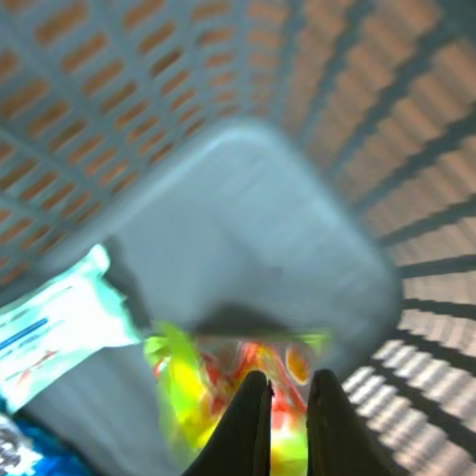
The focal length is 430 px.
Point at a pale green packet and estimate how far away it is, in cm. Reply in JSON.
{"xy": [67, 320], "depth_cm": 31.6}
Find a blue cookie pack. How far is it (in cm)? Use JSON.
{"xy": [8, 451], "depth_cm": 30.5}
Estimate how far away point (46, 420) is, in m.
0.339
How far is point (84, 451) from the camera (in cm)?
33.9
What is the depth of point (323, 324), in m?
0.358
